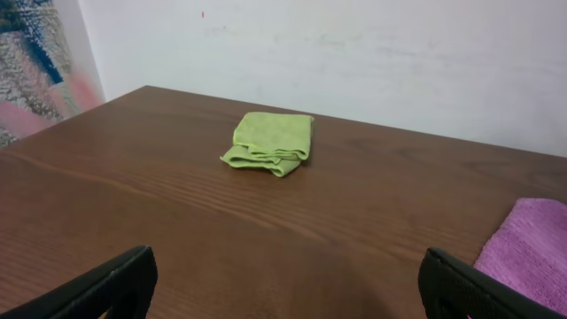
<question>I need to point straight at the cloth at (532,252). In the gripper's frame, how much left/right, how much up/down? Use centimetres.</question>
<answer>You'd move 28.3 cm to the right and 16.8 cm down.</answer>
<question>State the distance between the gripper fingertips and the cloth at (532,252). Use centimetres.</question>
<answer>Close to 37.3 cm.</answer>
